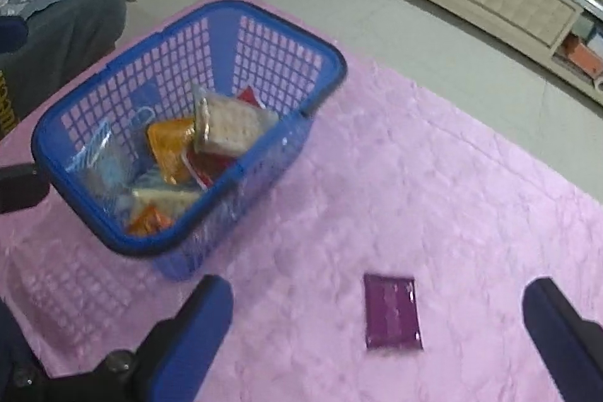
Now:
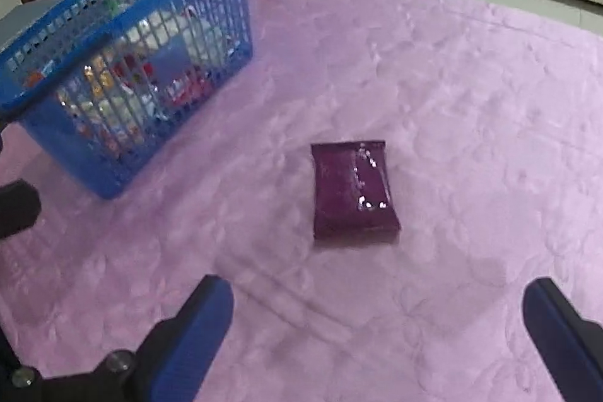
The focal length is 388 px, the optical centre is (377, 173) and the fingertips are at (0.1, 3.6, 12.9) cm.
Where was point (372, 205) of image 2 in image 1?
[406, 328]
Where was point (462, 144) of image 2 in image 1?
[464, 284]
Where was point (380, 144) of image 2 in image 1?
[412, 281]
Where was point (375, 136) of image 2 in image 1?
[408, 270]
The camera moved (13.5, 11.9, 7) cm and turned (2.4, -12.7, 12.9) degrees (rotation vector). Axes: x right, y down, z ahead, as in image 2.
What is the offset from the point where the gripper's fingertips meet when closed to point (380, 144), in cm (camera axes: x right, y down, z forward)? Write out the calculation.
Match in image 1: (412, 281)
Lens distortion: small
Without the rotation = (412, 281) rotated by (-2.4, 12.7, -12.9) degrees = (530, 284)
Disparity in x = 530 - 380 = 150 px
Pixels from centre = 530 - 377 = 153 px
Depth = (focal length · move right - pixels from centre · move ahead) / disparity = (388 · 13.5 - 153 · 7) / 150 = (5238 - 1071) / 150 = 4167 / 150 = 27.8 cm
Right of the camera = (x - centre x) · depth / focal length = (380 - 377) · 27.8 / 388 = 0.2 cm
Down from the camera = (y - centre y) · depth / focal length = (144 - 173) · 27.8 / 388 = -2.1 cm
From the fingertips = (right, down, depth) - fingertips = (0.2, -2.1, 27.8) - (0.1, 3.6, 12.9) = (0.1, -5.7, 14.9) cm
Between the fingers? no
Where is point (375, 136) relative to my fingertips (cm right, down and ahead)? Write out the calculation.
Match in image 1: (408, 270)
Lens distortion: small
Without the rotation = (408, 270) rotated by (-2.4, 12.7, -12.9) degrees = (522, 273)
Disparity in x = 522 - 375 = 147 px
Pixels from centre = 522 - 377 = 145 px
Depth = (focal length · move right - pixels from centre · move ahead) / disparity = (388 · 13.5 - 145 · 7) / 147 = (5238 - 1015) / 147 = 4223 / 147 = 28.7 cm
Right of the camera = (x - centre x) · depth / focal length = (375 - 377) · 28.7 / 388 = -0.1 cm
Down from the camera = (y - centre y) · depth / focal length = (136 - 173) · 28.7 / 388 = -2.7 cm
From the fingertips = (right, down, depth) - fingertips = (-0.1, -2.7, 28.7) - (0.1, 3.6, 12.9) = (-0.2, -6.3, 15.8) cm
Between the fingers? no
